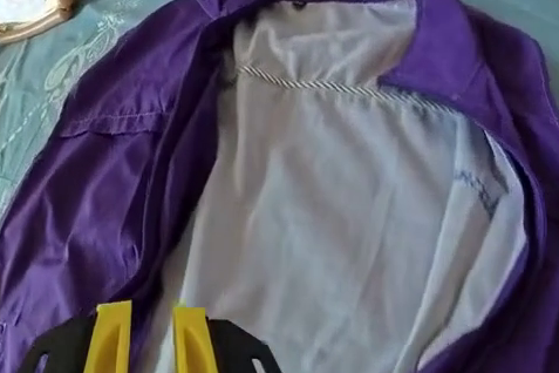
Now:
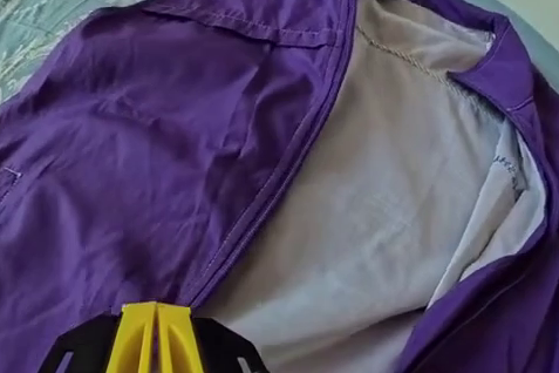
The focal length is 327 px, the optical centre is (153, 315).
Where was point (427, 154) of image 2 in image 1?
[367, 211]
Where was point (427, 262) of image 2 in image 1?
[382, 352]
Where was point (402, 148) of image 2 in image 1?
[336, 217]
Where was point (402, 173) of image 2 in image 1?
[339, 250]
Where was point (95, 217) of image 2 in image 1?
hidden
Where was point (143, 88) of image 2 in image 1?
[84, 240]
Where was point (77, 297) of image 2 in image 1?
out of view
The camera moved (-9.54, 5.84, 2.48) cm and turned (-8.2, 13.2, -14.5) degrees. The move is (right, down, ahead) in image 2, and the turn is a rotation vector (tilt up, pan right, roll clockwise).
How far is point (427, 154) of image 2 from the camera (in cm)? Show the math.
Match in image 1: (367, 211)
Lens distortion: too large to triangulate
Depth by eye ≈ 18.0 cm
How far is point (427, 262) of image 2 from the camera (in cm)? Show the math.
Match in image 1: (382, 352)
Lens distortion: too large to triangulate
Depth by eye ≈ 17.1 cm
